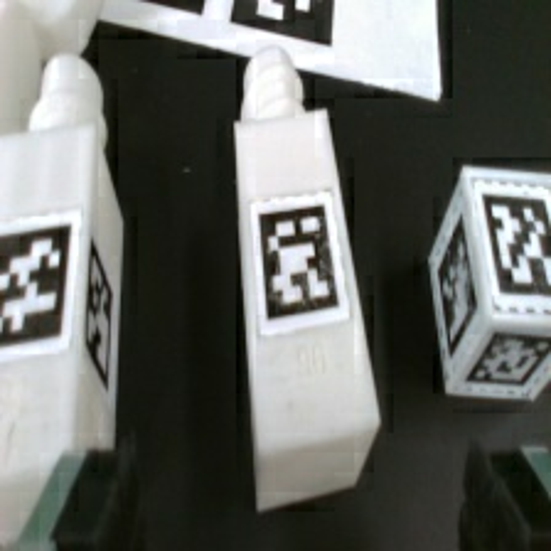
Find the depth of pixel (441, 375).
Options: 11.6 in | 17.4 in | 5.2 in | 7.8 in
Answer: 5.2 in
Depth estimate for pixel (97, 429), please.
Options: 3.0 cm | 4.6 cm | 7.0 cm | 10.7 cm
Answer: 10.7 cm
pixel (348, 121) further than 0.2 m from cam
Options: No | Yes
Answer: No
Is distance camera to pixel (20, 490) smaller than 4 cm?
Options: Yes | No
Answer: No
